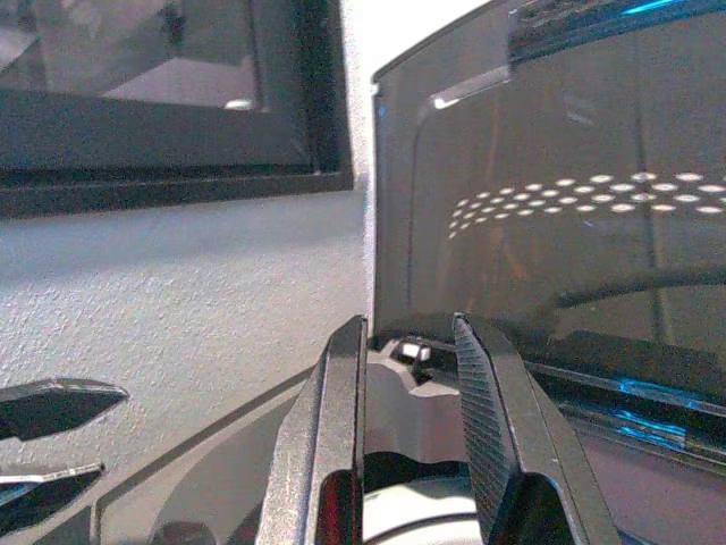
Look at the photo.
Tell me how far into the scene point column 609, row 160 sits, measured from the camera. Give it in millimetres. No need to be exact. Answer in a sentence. In camera coordinates, point column 609, row 160 has a depth of 317 millimetres.
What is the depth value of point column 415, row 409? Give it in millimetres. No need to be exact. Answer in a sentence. Measured from the camera, point column 415, row 409 is 401 millimetres away.
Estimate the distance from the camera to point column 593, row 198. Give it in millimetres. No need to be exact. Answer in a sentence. Point column 593, row 198 appears at a camera distance of 328 millimetres.
